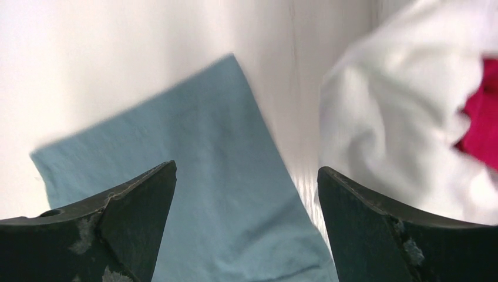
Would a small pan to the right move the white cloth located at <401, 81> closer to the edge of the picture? no
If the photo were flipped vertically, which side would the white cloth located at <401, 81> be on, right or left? right
